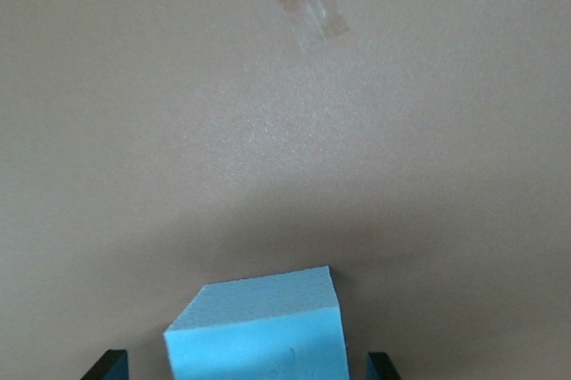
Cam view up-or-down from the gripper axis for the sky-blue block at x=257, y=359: Up.
